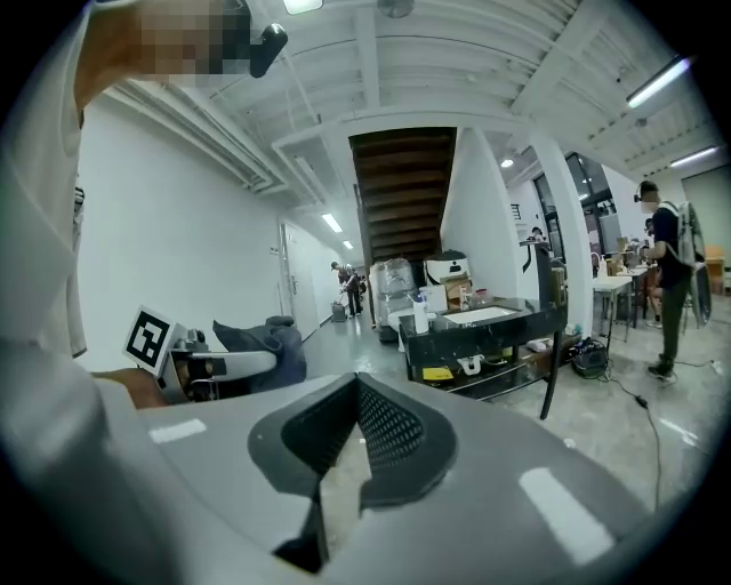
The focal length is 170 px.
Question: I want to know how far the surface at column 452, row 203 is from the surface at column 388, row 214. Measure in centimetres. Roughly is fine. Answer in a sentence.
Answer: distance from the surface at column 452, row 203 to the surface at column 388, row 214 is roughly 96 centimetres

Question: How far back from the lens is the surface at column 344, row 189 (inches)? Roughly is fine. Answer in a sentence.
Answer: From the lens, the surface at column 344, row 189 is about 99 inches away.

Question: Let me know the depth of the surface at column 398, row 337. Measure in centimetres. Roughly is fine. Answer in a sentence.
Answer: From the viewpoint of this photo, the surface at column 398, row 337 is 209 centimetres away.

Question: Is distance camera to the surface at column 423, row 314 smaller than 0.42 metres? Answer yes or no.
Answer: no

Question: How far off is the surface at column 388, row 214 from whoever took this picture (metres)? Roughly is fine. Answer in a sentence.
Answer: The z-distance from the camera to the surface at column 388, row 214 is 2.51 metres.

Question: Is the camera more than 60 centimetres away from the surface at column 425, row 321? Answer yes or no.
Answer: yes

